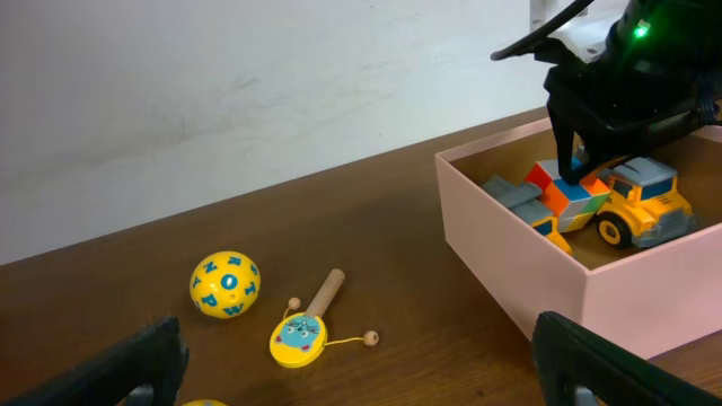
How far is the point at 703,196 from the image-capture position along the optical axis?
0.29 metres

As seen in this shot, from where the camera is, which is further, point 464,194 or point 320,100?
point 320,100

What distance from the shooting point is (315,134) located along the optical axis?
1.957ft

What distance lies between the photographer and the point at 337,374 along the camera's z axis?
0.28 m

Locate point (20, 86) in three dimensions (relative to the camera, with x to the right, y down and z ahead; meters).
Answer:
(-0.458, -0.158, 0.487)

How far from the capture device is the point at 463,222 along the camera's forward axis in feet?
1.07

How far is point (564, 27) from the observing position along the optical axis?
10.44 inches

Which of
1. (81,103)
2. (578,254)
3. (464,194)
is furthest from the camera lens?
(81,103)

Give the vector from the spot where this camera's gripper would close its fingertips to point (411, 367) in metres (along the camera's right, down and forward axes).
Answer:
(0.038, 0.089, 0.179)

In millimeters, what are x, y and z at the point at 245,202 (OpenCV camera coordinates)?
(-188, -3, 588)

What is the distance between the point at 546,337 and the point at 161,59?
0.58 metres

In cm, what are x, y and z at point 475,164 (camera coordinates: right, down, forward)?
(10.5, -3.7, 34.0)

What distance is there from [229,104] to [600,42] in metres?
0.47

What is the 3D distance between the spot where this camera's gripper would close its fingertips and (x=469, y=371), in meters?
0.20

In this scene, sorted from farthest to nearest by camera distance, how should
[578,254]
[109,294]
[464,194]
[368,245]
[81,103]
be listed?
[81,103]
[109,294]
[368,245]
[578,254]
[464,194]

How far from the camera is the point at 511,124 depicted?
624 mm

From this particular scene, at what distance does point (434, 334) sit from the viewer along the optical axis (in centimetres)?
29.6

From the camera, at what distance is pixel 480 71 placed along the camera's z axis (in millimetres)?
607

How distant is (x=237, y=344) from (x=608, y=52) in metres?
0.36

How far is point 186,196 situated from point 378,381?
468 mm

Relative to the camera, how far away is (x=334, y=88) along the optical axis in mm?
571

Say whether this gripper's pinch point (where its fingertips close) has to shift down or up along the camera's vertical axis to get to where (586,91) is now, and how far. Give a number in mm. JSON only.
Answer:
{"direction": "up", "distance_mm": 106}

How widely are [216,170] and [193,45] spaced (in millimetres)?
187

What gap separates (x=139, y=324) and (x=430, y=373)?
312 millimetres

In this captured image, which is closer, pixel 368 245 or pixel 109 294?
pixel 368 245

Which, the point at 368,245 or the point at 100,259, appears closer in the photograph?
the point at 368,245

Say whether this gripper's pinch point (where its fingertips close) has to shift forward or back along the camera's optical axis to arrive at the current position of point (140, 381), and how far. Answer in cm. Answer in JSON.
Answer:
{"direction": "back", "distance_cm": 1.8}
